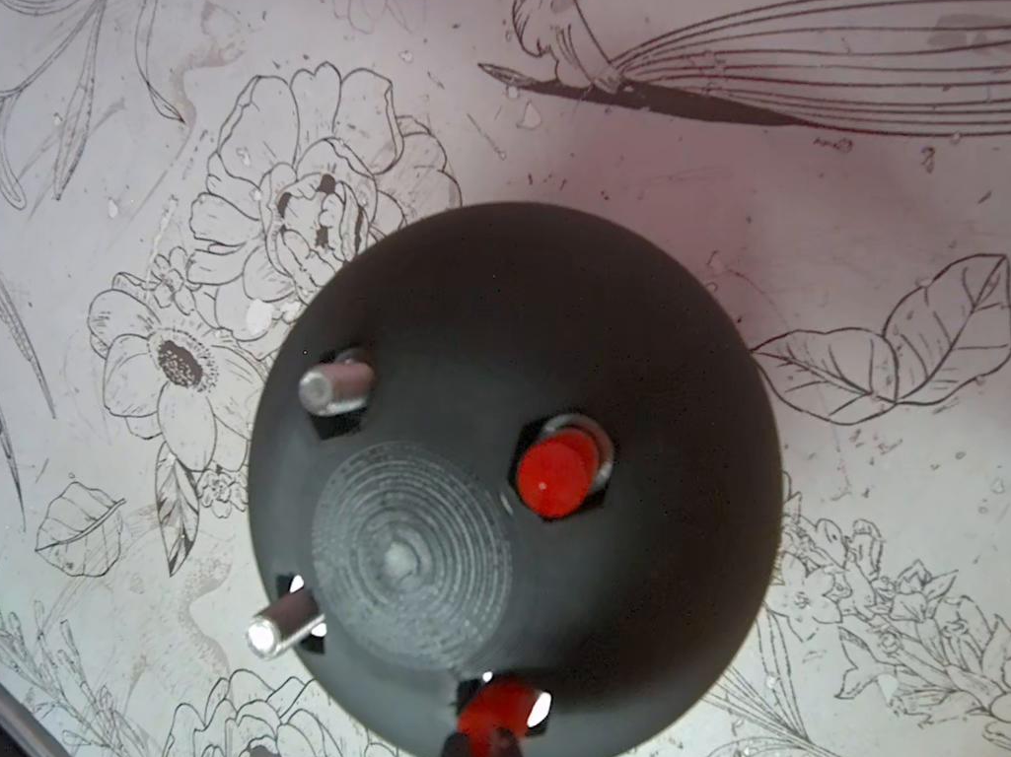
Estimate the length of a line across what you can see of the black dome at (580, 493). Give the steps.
Physical size ≈ 9.9 cm
Opposite edges: (248, 452), (781, 519)
Size in the image = √((781 - 248)² + (519 - 452)²) = 537 px
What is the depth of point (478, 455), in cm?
10.2
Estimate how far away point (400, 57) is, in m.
0.222
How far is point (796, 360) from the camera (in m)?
0.191
